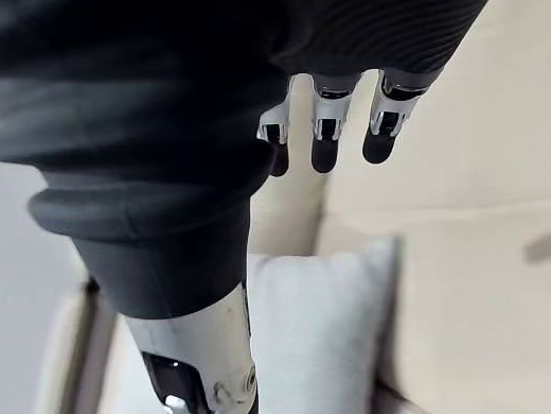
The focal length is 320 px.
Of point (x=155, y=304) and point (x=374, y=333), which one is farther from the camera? Point (x=374, y=333).
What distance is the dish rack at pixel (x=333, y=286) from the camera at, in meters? Not in frame.
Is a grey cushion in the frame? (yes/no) Yes.
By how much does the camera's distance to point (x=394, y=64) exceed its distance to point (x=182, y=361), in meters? 0.020 m.
